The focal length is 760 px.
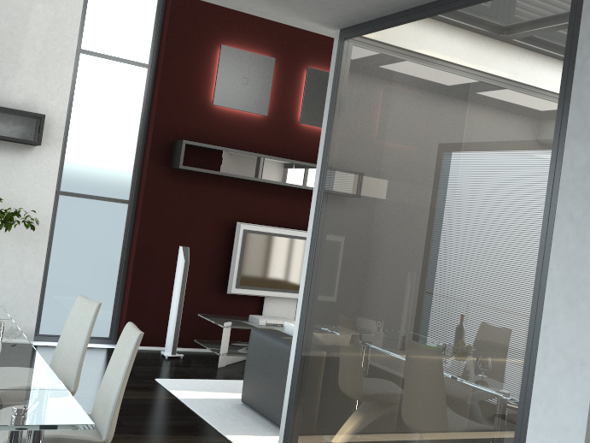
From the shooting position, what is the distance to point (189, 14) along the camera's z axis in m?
8.27

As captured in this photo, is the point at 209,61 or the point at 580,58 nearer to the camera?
the point at 580,58

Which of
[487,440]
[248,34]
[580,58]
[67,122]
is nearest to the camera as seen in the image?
[580,58]

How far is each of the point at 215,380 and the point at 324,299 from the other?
11.3 feet

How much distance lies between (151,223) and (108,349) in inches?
54.7

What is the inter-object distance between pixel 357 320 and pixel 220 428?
2333 millimetres

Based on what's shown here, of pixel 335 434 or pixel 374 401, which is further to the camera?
pixel 335 434

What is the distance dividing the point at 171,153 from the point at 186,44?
3.93ft

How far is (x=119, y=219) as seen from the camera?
8293 mm

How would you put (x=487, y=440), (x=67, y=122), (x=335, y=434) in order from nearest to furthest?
1. (x=487, y=440)
2. (x=335, y=434)
3. (x=67, y=122)

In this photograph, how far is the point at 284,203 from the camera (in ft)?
29.4

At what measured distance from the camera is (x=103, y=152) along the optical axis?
26.8ft

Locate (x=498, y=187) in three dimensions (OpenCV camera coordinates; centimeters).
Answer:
(80, -13, 297)

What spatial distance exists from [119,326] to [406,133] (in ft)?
18.2

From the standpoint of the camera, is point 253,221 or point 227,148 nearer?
point 227,148

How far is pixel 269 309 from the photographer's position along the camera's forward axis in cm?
888

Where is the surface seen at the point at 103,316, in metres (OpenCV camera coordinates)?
(-2.06, 1.02, 8.28)

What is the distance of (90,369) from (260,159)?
114 inches

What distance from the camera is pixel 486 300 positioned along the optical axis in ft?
9.69

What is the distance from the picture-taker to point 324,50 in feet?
29.8

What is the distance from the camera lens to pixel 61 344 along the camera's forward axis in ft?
15.3

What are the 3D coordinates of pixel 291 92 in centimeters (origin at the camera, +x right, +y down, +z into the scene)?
(-4, -152, 891)

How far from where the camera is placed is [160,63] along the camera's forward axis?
8216 millimetres
